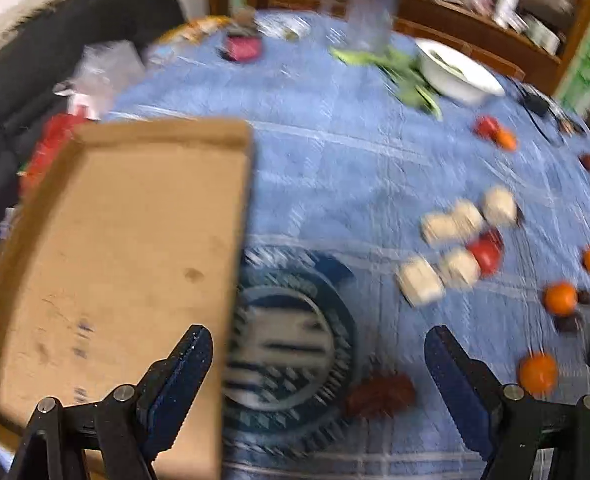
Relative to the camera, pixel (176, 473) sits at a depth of 13.6 cm.
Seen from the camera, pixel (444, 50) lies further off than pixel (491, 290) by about 18.3 cm.
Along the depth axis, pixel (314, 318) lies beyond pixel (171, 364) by 12.0 cm.
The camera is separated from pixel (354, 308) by 21.0 cm.
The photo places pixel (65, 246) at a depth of 21.4 cm.
